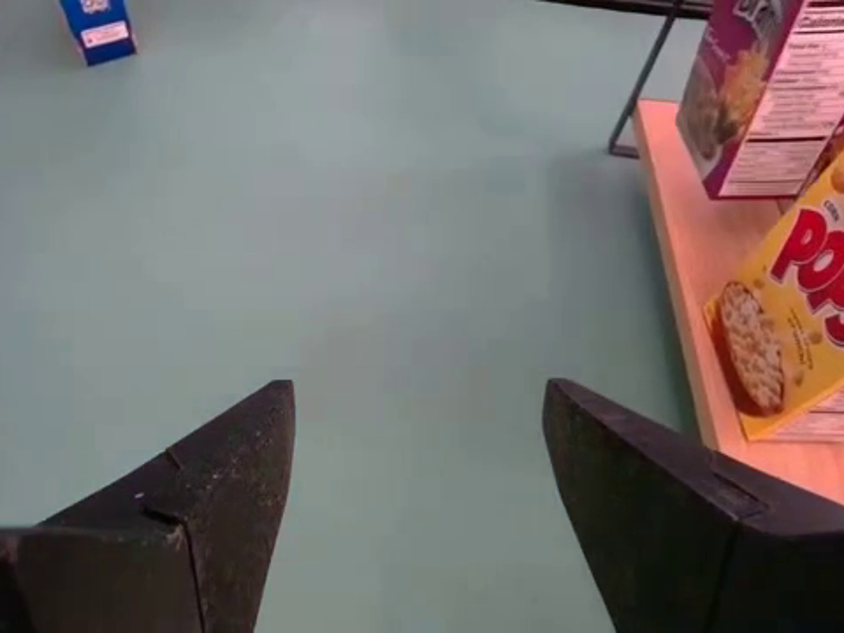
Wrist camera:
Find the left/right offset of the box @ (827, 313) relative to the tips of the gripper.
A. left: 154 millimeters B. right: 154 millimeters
B.
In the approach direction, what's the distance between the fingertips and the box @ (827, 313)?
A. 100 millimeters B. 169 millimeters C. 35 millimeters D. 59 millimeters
A.
